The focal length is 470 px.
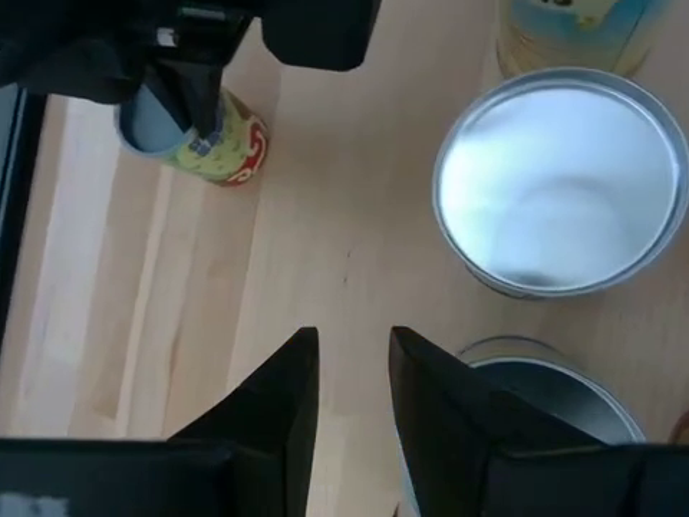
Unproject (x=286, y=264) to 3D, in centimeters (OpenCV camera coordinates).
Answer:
(-4.1, 0.5, 32.3)

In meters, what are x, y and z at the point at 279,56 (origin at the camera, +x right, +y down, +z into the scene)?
(-0.026, -0.078, 0.179)

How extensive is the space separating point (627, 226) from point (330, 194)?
0.205m

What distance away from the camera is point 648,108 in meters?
0.137

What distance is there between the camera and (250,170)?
324mm

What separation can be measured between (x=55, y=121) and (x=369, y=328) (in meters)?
0.345

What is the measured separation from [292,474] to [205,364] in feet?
0.958

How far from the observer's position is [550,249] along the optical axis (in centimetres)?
14.3

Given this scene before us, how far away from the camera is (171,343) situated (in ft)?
1.131

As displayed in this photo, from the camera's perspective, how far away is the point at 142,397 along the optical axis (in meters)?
0.348

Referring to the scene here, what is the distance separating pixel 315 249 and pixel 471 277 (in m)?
0.103

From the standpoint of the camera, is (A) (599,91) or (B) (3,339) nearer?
(A) (599,91)

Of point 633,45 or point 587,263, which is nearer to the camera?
point 587,263

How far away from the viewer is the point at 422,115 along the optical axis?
0.997 feet

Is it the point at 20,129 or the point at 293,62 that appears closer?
the point at 293,62

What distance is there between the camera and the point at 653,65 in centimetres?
22.5

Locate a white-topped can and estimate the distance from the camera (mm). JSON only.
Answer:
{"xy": [559, 181], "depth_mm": 144}

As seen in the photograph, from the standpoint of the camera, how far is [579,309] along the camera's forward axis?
241 millimetres
